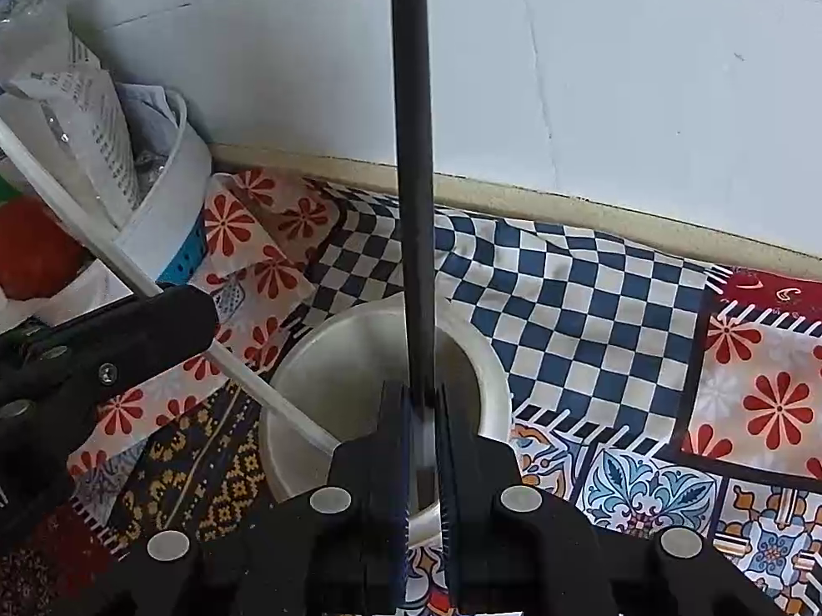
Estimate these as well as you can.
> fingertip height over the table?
The tips are 12.8 cm up.
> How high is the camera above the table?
The camera is at 25.1 cm.
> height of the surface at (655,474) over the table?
It's 0.0 cm up.
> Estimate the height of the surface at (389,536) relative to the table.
Its height is 17.1 cm.
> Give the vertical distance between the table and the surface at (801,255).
Its height is 4.5 cm.
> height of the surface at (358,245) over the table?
Its height is 0.0 cm.
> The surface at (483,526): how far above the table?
It's 16.5 cm up.
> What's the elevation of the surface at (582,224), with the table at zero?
Its height is 4.8 cm.
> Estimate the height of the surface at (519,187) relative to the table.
It's 4.2 cm up.
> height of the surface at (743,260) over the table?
Its height is 4.6 cm.
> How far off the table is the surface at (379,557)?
It's 17.3 cm up.
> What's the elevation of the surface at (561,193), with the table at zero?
Its height is 4.4 cm.
